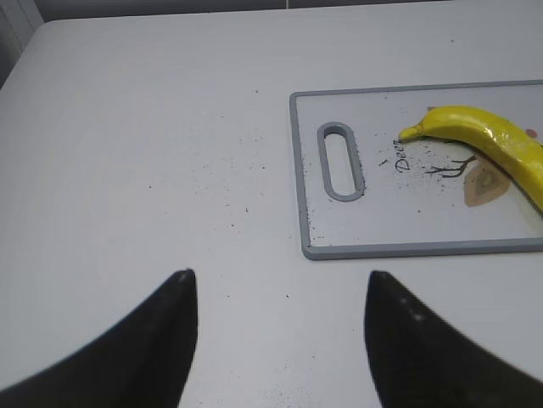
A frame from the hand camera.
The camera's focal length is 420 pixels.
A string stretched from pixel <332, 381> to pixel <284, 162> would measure 21.9 cm.
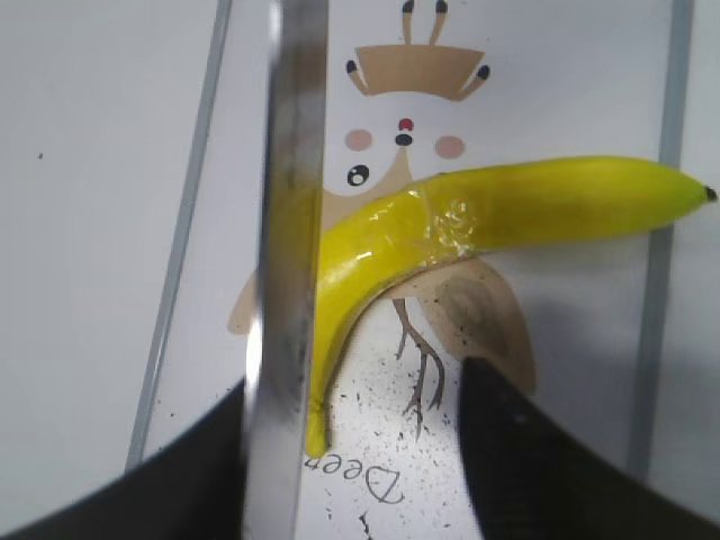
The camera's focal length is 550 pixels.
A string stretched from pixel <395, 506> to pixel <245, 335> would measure 9.9 cm.
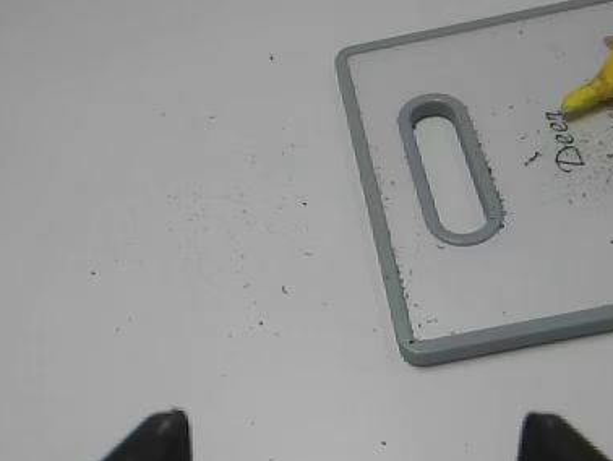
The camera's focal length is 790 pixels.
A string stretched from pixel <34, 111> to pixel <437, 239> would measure 27.8 cm.
